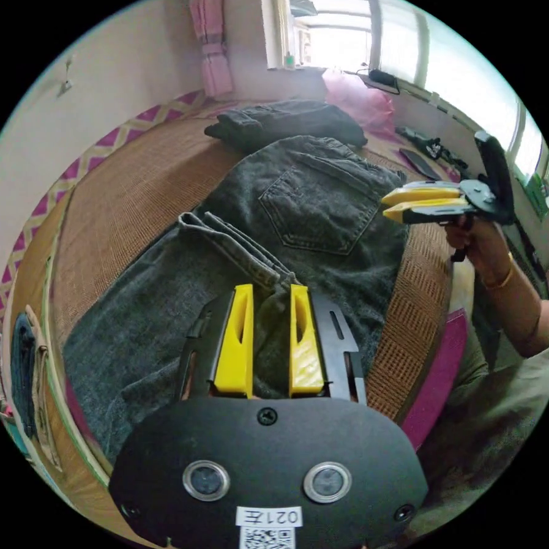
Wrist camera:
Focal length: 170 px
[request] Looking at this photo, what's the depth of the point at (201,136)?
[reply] Roughly 23.0 in.
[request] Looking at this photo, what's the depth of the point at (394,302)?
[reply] Roughly 8.1 in.
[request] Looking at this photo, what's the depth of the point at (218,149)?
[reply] Roughly 18.9 in.
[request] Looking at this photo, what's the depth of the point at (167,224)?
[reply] Roughly 12.2 in.
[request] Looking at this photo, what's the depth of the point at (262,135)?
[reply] Roughly 14.6 in.
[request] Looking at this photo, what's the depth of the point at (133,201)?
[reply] Roughly 14.9 in.
